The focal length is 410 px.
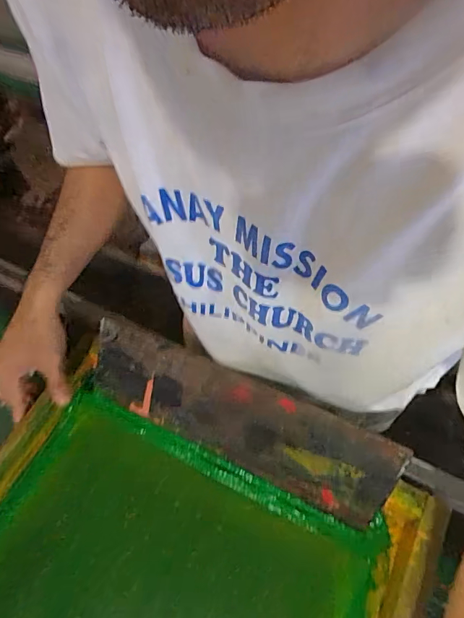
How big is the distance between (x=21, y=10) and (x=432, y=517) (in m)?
0.573

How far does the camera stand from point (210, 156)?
242mm

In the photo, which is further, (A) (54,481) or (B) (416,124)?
(A) (54,481)

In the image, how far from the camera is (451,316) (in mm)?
231

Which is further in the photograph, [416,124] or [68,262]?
[68,262]

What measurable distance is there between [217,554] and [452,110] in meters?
0.497

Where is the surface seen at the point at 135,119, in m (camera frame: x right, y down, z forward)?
(-0.059, -0.117, 0.250)

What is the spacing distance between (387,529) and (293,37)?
0.501 metres

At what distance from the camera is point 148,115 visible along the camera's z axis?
0.245 meters

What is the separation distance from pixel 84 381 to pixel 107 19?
436mm

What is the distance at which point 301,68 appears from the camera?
17.5 cm

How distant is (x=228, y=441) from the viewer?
48.3 centimetres

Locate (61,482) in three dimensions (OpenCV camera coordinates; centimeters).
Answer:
(-21.4, 21.8, 50.9)

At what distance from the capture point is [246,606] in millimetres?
451

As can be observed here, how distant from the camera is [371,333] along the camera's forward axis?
298mm

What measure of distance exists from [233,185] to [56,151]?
286 mm

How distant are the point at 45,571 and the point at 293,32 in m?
0.561

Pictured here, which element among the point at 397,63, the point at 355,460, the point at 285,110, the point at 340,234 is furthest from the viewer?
the point at 355,460

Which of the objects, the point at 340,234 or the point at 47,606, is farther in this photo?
the point at 47,606

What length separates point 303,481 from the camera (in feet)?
1.522

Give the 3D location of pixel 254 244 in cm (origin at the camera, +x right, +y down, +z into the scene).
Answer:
(1.5, -4.4, 27.9)

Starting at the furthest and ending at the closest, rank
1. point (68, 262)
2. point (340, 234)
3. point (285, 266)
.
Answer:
point (68, 262) → point (285, 266) → point (340, 234)

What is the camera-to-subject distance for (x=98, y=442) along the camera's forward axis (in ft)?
1.745
